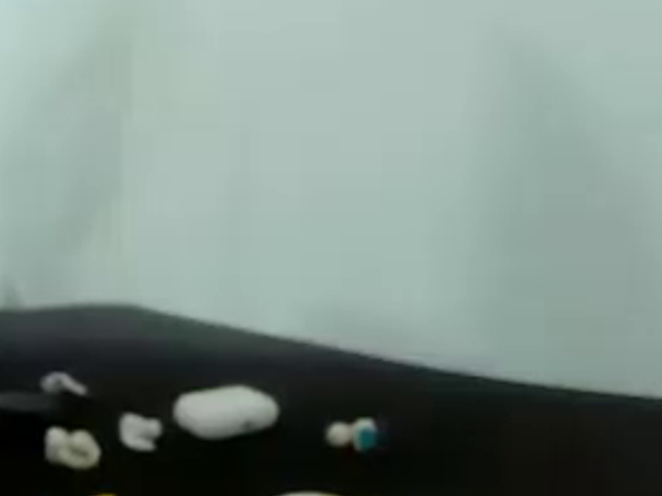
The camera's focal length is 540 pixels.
Depth of the spot at column 561, row 62 from the viewer (m)? Round it. Leave out the unit.
0.44
what depth is the spot at column 495, row 31 at
Give it in m. Round it. Leave out the unit.
0.47
Give me the depth of the spot at column 518, row 405. Give it in m. Round it. Leave out the unit.
0.39
If you measured from the camera, would the spot at column 423, row 6 or the spot at column 589, row 57 be closer?
spot at column 589, row 57
